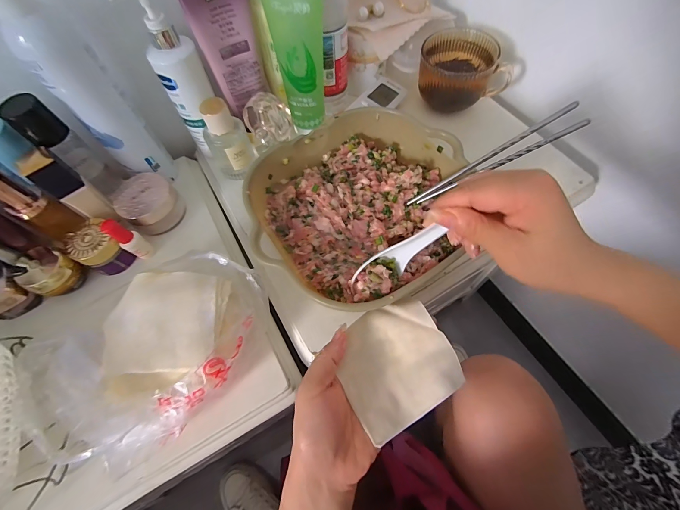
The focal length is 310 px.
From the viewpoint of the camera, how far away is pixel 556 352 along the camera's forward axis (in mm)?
708

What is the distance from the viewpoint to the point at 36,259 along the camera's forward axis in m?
0.357

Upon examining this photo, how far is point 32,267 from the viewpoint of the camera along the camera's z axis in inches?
13.90

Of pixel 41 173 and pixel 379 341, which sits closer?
pixel 379 341

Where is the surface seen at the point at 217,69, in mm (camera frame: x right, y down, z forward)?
(-146, -222, 370)

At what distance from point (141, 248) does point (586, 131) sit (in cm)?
61.6

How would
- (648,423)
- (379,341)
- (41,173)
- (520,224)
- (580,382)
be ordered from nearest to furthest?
(520,224), (379,341), (41,173), (648,423), (580,382)

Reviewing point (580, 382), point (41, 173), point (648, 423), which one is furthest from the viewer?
point (580, 382)

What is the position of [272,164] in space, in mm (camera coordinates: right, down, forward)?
(-80, -107, 365)

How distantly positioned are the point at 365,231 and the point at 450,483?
11.73 inches

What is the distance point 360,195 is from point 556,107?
35.6cm

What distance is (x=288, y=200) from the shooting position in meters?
0.361

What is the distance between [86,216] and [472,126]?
0.543m

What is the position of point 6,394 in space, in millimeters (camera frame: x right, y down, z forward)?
(-290, 121, 270)

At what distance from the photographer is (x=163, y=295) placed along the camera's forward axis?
0.980ft

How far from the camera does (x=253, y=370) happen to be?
31.4 cm

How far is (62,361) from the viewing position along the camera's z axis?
0.913 feet

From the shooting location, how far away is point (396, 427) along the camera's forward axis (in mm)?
239

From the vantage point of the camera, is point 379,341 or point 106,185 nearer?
point 379,341

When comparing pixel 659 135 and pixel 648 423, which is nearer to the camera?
pixel 659 135

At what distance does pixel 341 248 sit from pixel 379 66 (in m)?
0.321

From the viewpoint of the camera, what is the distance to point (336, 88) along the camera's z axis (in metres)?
0.449

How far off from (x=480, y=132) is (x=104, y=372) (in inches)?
22.19
